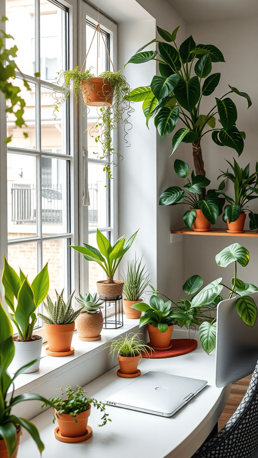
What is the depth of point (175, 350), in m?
2.375
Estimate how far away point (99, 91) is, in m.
2.182
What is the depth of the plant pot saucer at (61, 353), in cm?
187.0
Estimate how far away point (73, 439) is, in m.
1.438
